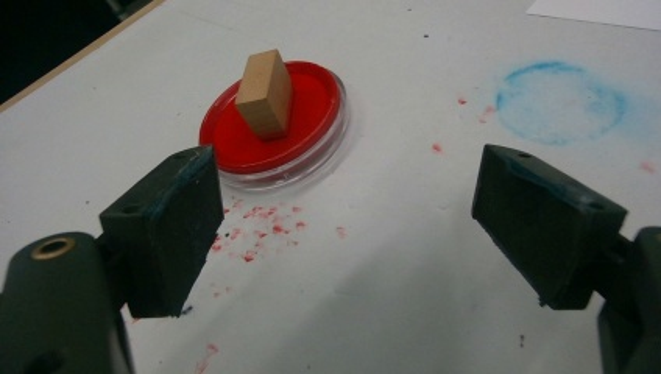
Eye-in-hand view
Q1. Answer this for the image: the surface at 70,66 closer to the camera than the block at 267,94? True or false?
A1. false

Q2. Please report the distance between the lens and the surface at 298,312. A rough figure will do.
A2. 12 centimeters

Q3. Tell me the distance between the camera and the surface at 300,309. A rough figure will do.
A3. 12 centimeters

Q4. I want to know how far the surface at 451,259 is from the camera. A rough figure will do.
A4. 12 centimeters

